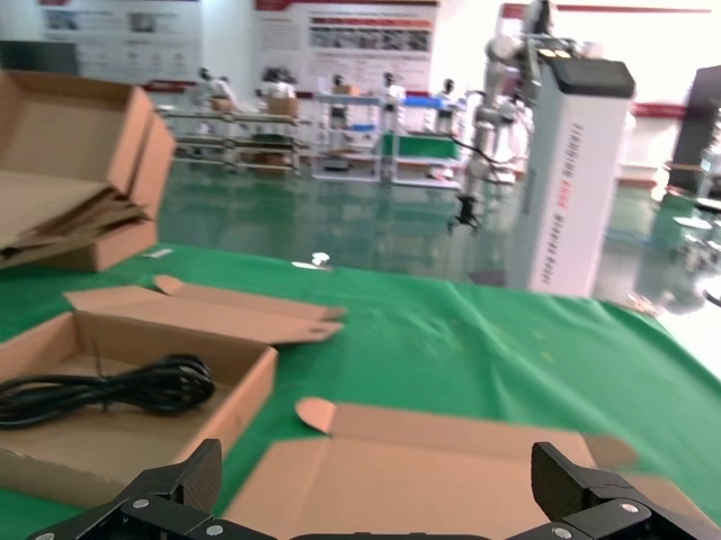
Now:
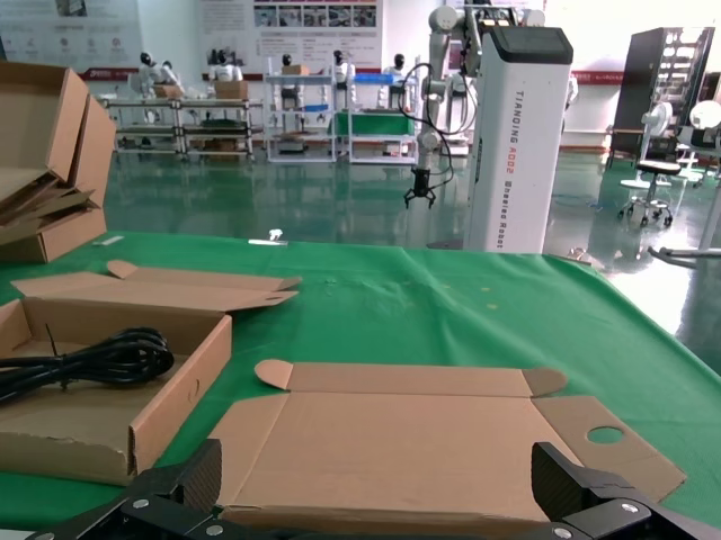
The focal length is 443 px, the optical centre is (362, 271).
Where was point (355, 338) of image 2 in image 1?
[400, 380]
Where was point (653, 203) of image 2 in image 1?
[711, 244]
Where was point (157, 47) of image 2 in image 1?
[215, 63]
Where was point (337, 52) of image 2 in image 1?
[387, 74]
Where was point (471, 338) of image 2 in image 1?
[524, 391]
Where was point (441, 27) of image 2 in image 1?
[496, 56]
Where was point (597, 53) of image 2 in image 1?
[659, 87]
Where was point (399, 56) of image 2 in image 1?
[449, 81]
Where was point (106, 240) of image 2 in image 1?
[156, 252]
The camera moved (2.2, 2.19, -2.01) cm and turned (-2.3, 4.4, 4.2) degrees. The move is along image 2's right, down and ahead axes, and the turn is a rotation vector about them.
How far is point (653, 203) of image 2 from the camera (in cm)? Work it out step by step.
Same point in image 1: (711, 244)
Lens distortion: small
Without the rotation = (711, 244) rotated by (2.3, -4.4, -4.2) degrees = (657, 205)
Parallax in x = 657 - 653 = 4 px, too small to triangulate
Estimated depth ≈ 340.7 cm
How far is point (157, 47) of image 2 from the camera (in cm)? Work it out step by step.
Same point in image 1: (215, 63)
Lens distortion: small
Without the rotation = (215, 63) rotated by (2.3, -4.4, -4.2) degrees = (156, 47)
Parallax in x = 156 - 157 = -1 px, too small to triangulate
Estimated depth ≈ 588.1 cm
